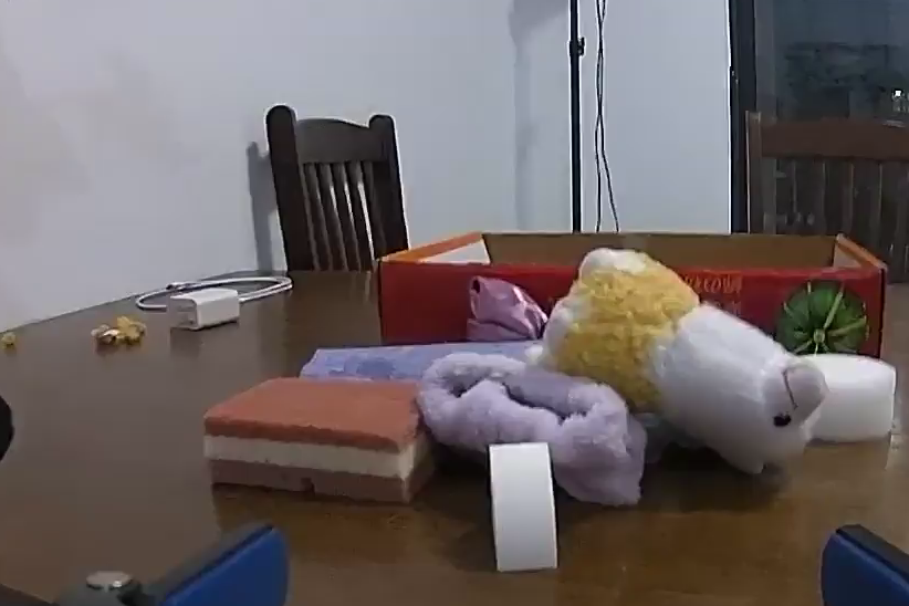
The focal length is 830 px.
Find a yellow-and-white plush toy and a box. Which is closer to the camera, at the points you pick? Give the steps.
Yellow-and-white plush toy: pixel (631, 325), depth ≈ 31.2 cm
Box: pixel (749, 275), depth ≈ 48.2 cm
Compare the depths: 31.2 < 48.2
Closer to the camera: yellow-and-white plush toy
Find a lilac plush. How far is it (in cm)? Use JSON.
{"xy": [478, 400], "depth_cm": 32.0}
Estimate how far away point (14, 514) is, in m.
0.301
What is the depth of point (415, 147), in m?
1.665
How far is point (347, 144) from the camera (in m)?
1.329
